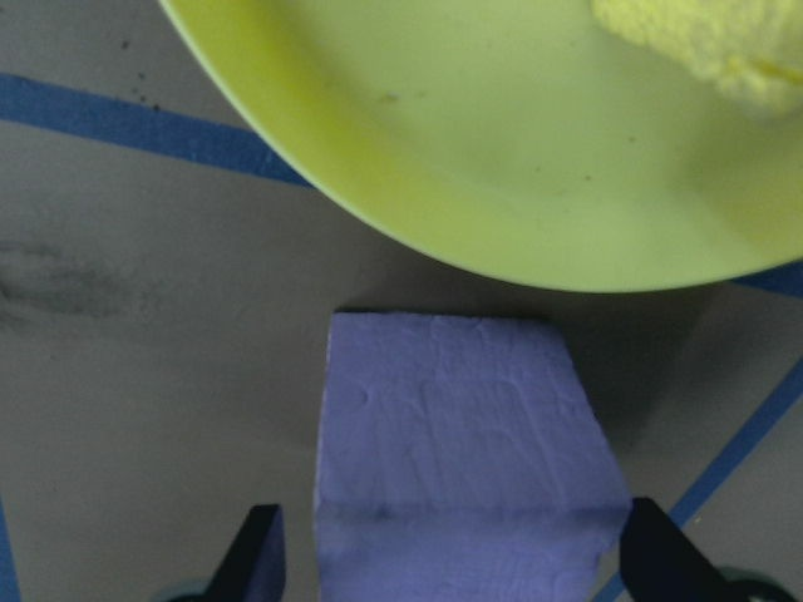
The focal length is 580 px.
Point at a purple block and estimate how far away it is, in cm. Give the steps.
Position in the image: (458, 465)
Edge pixels: (318, 457), (614, 457)
Apparent size = 614 - 318 = 296 px
Actual size ≈ 6.1 cm
Distance from the camera = focal length * actual size / apparent size = 580 * 6.1 / 296 = 12.0 cm
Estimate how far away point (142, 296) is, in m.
0.149
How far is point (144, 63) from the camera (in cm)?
11.7
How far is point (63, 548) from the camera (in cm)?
21.2
